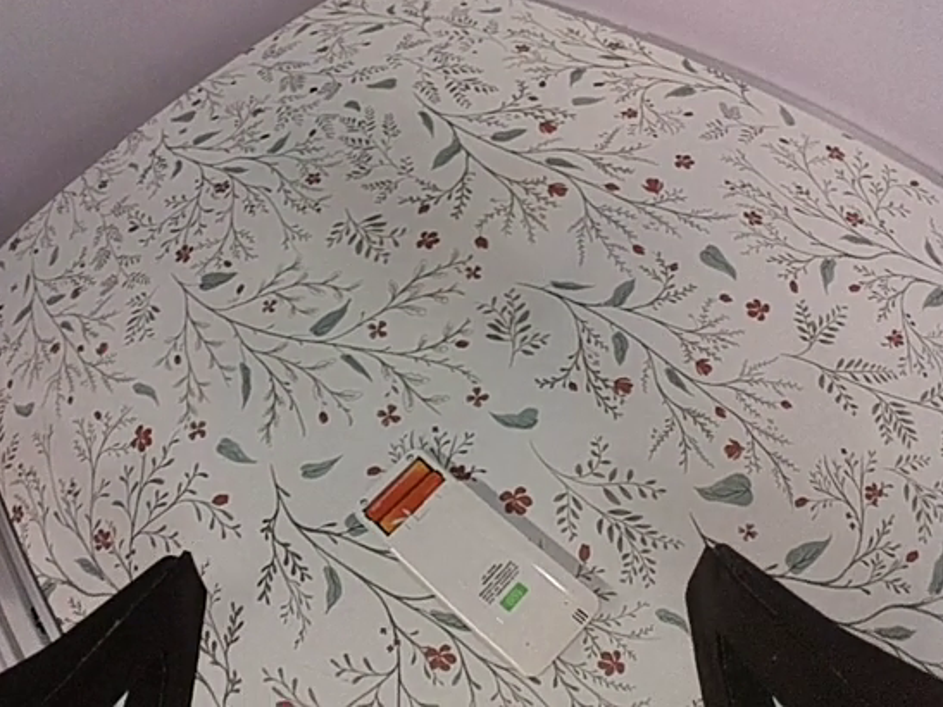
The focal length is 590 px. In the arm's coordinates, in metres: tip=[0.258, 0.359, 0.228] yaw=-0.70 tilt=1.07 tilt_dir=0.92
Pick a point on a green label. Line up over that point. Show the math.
Green label: at (516, 594)
Spot straight below the gripper: (489, 642)
Gap right in the picture ≈ 0.015 m
Gap up in the picture ≈ 0.026 m
Picture right, in the arm's axes = (cos(yaw), sin(yaw)) = (cos(-0.70), sin(-0.70)) = (0.765, -0.644)
Picture up, in the arm's axes = (-sin(yaw), cos(yaw)) = (0.644, 0.765)
Move = gap right × picture right + gap up × picture up = 0.015 × (0.765, -0.644) + 0.026 × (0.644, 0.765) = (0.028, 0.010) m
New position = tip + move = (0.258, 0.359) + (0.028, 0.010) = (0.286, 0.369) m
Length of the move = √(0.028² + 0.010²) = 0.030 m
Lined up already (within 0.02 m)? 0.030 ≥ 0.02, so no
